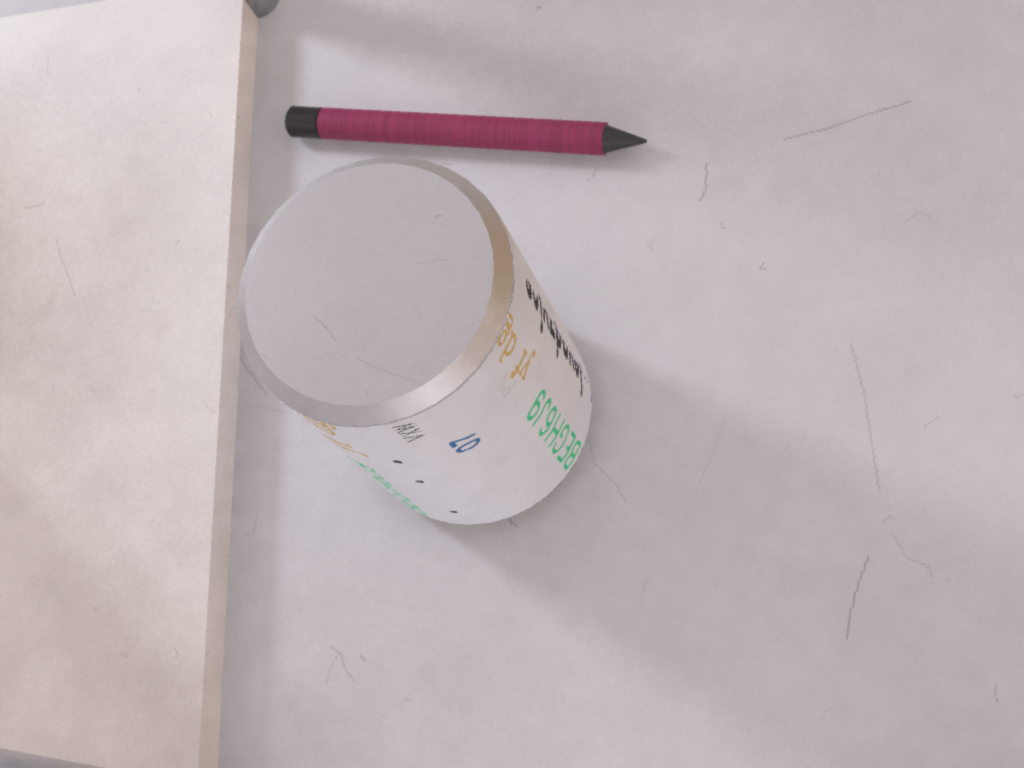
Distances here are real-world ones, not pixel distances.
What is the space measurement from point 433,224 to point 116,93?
8.34 inches

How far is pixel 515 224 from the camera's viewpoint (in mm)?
496

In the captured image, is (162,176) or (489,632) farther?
(162,176)

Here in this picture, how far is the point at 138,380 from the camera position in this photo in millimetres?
496

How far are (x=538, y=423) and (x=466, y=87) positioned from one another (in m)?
0.15

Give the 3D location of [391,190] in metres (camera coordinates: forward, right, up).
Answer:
(0.383, -0.031, 0.050)

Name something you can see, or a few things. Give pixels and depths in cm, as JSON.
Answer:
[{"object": "pen", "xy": [458, 130], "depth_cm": 50.1}]

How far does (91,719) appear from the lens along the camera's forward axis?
460mm

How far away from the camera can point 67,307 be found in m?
0.51

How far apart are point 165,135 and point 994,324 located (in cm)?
28.6

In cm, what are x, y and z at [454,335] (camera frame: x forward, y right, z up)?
(36.5, -1.4, 1.2)

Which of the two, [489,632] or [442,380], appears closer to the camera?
[442,380]

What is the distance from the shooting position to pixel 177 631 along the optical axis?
46.3 cm

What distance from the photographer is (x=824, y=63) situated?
0.49m

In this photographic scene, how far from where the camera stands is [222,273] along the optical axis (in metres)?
0.50

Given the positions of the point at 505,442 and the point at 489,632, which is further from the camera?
the point at 489,632

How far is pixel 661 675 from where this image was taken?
0.44 m

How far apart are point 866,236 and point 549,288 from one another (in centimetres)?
10.1
